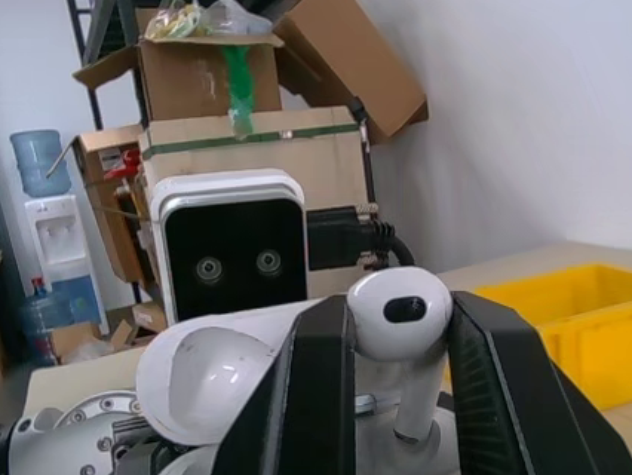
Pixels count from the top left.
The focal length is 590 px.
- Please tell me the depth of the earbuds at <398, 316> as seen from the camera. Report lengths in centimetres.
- The depth is 9.0 cm.
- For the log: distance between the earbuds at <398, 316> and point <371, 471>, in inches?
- Somewhere around 1.1 in.
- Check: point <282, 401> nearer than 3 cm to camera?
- No
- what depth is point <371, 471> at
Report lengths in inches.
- About 3.8 in.
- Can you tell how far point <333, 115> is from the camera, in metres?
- Point <333, 115> sits about 1.174 m away.
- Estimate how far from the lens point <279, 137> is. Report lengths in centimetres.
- Its depth is about 112.9 cm.
